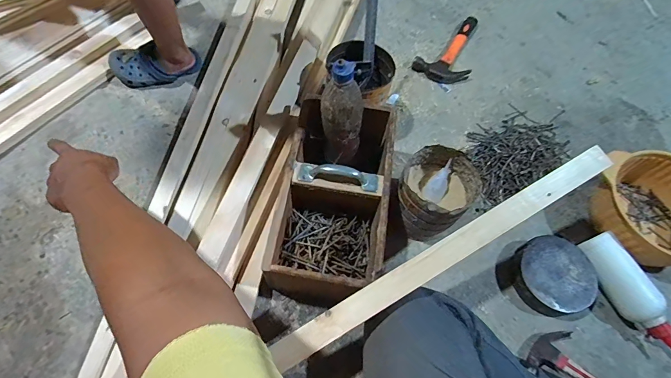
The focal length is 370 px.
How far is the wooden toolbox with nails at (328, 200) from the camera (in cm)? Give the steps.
Endpoints: (365, 108), (331, 306)
Real size ≈ 34.8 cm
Size in the image = √((365 - 331)² + (306 - 108)²) = 201 px
Distance = focal length · real size / size in the image = 370 · 34.8 / 201 = 64.1 cm
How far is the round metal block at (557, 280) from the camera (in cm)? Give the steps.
Endpoints: (517, 277), (597, 277)
Real size ≈ 14.2 cm
Size in the image = 597 - 517 = 80 px
Distance = focal length · real size / size in the image = 370 · 14.2 / 80 = 65.7 cm
